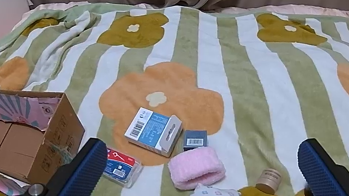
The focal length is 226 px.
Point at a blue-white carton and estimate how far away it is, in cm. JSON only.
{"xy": [154, 132], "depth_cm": 37.8}
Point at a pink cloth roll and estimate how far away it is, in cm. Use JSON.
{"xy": [198, 168], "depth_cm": 30.3}
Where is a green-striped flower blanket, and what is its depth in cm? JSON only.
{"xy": [275, 83], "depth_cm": 46.8}
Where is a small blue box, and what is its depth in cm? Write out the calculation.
Pixel: (196, 139)
Opposite edges: (183, 140), (207, 140)
Size in pixels = 207 - 183 = 24 px
Actual size ~ 4.0 cm
Depth = focal length * actual size / size in pixels = 226 * 4.0 / 24 = 37.7 cm
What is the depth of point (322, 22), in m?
0.799
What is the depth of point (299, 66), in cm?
48.9
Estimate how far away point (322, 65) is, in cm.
47.5
